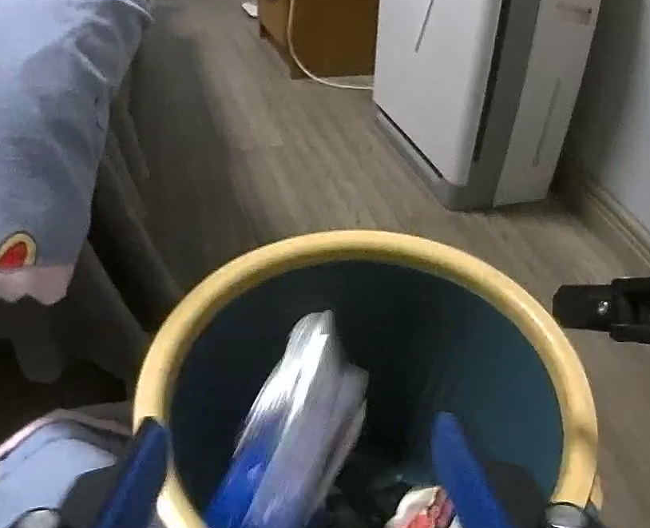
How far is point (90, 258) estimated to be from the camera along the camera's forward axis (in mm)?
374

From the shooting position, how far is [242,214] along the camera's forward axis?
0.806 meters

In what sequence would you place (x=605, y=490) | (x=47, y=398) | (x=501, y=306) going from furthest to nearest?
1. (x=47, y=398)
2. (x=605, y=490)
3. (x=501, y=306)

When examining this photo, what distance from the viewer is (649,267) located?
712 millimetres

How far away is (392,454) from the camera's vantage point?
1.533ft

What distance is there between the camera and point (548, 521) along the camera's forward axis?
71mm

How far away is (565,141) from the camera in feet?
2.876

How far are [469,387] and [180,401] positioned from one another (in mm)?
224

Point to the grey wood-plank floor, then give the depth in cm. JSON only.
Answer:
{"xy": [305, 154], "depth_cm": 96.1}

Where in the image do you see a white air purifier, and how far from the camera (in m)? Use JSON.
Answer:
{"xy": [489, 34], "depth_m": 0.637}

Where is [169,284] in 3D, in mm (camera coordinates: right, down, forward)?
(-155, 20, 475)

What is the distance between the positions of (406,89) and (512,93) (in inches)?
9.75

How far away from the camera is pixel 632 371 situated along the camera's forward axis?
59.3 cm

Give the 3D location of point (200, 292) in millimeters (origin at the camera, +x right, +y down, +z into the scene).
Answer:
(-78, 18, 302)

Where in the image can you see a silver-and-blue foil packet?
(297, 410)

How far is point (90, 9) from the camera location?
24.4 centimetres

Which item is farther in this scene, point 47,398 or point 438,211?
point 438,211

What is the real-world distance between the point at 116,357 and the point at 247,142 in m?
0.656

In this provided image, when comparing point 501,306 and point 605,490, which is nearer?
point 501,306

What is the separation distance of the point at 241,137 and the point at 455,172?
0.459 m
